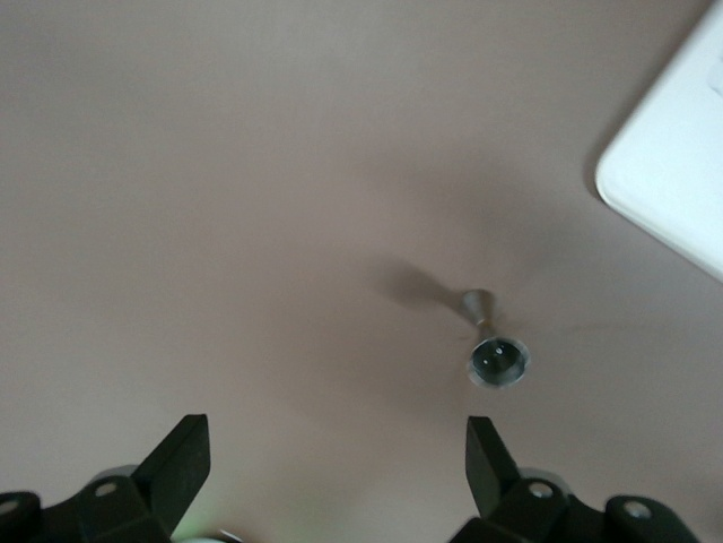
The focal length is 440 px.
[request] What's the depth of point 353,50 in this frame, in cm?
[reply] It's 38.5 centimetres away.
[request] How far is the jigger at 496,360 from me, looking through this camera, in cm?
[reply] Maybe 36.1 centimetres.
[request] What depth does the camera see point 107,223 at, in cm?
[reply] Looks like 46.0 centimetres.
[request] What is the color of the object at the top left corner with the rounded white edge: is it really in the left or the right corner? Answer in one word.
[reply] Right
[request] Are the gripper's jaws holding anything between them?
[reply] No, nothing.
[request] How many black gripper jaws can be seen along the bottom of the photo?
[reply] There are two black gripper jaws.
